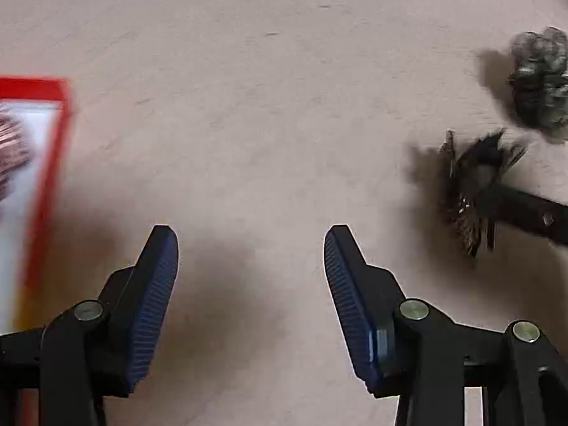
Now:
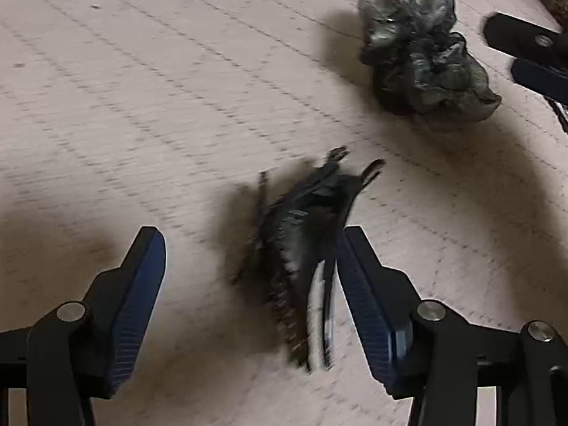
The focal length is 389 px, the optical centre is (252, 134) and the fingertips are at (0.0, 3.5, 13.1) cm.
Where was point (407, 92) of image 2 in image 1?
[538, 110]
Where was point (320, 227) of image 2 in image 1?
[484, 181]
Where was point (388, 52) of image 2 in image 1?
[530, 81]
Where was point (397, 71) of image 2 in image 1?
[534, 95]
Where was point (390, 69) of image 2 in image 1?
[529, 92]
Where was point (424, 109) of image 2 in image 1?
[547, 124]
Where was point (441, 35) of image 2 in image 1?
[559, 76]
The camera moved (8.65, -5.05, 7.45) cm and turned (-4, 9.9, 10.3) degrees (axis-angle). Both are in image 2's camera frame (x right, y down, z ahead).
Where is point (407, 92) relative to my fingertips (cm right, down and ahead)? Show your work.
Same point in image 1: (538, 110)
Lens distortion: too large to triangulate
Depth ≈ 20.6 cm
Right of the camera ≈ 8.7 cm
Down from the camera ≈ -2.4 cm
From the fingertips = (right, down, depth) - fingertips = (8.7, -2.4, 20.6) - (0.0, 3.5, 13.1) = (8.7, -5.9, 7.5) cm
Is that point where the fingertips would close? no
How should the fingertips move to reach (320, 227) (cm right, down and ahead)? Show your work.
Same point in image 1: (484, 181)
Lens distortion: noticeable, but triangulation still works here
With the camera's turn undone = (484, 181) rotated by (4, -9.9, -10.3) degrees = (402, 118)
Parallax in y = 118 - 227 = -109 px
Pixels from centre = 118 - 134 = -16 px
Depth = (focal length · move down - pixels from centre · move ahead) / parallax = (389 · (-5.05) - (-16) · 7.45) / (-109) = (-1964.45 - (-119.2)) / (-109) = -1845.25 / (-109) = 16.9 cm
Right of the camera = (x - centre x) · depth / focal length = (320 - 252) · 16.9 / 389 = 3.0 cm
Down from the camera = (y - centre y) · depth / focal length = (227 - 134) · 16.9 / 389 = 4.0 cm
From the fingertips = (right, down, depth) - fingertips = (3.0, 4.0, 16.9) - (0.0, 3.5, 13.1) = (3.0, 0.5, 3.8) cm
Is that point where the fingertips would close? no
